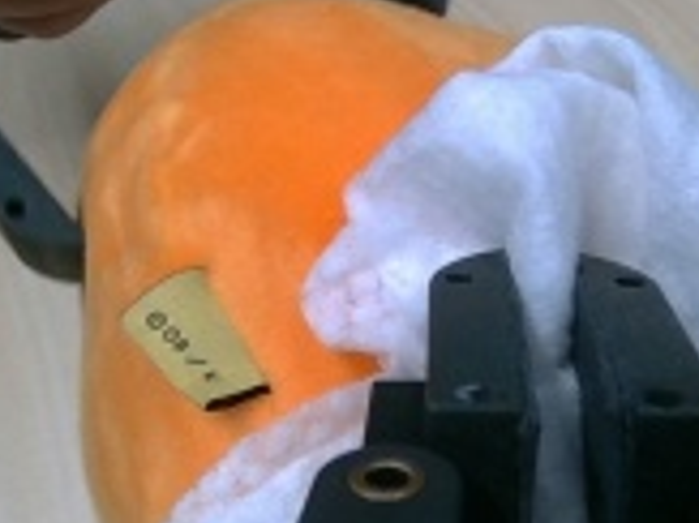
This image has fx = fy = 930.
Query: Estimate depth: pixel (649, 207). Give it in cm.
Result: 12.2 cm.
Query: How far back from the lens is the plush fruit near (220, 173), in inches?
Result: 5.1 in.
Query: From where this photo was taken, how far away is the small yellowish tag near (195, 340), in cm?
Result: 11.4 cm.
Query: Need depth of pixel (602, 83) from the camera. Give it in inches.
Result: 4.9 in.
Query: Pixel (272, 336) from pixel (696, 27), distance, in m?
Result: 0.223 m.
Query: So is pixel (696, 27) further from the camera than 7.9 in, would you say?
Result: Yes.
